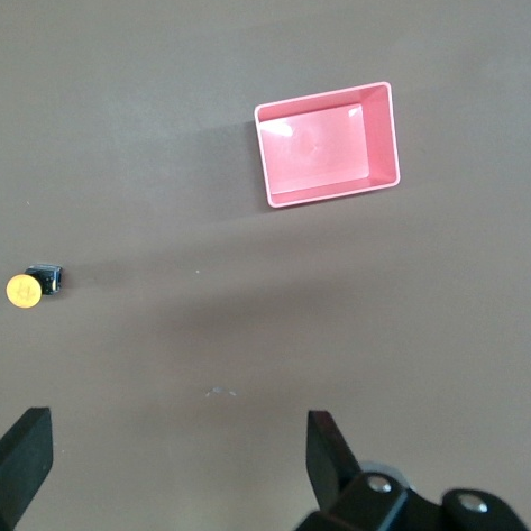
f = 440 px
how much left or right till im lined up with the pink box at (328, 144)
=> Estimate: 15.4 cm right.
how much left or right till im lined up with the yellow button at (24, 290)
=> Estimate: 19.8 cm left.
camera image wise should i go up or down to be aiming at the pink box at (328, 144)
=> Nudge it up.
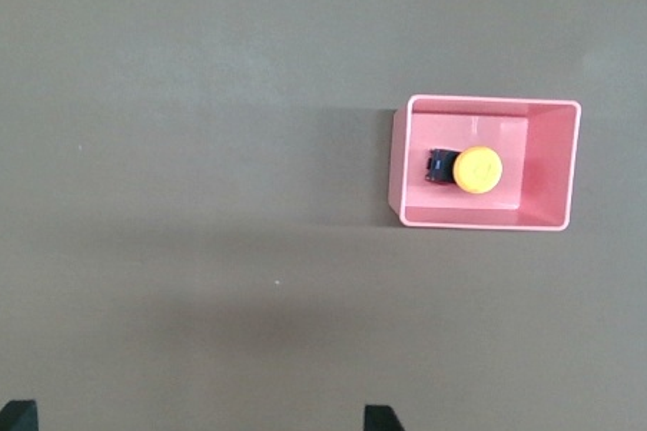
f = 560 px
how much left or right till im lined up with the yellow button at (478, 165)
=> Estimate: 20.5 cm right.
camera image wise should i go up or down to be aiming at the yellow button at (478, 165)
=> Nudge it up.
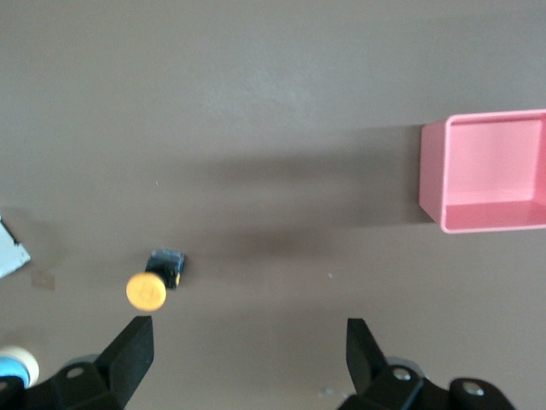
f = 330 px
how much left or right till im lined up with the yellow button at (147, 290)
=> Estimate: 11.3 cm left.
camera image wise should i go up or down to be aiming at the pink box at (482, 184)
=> Nudge it up.
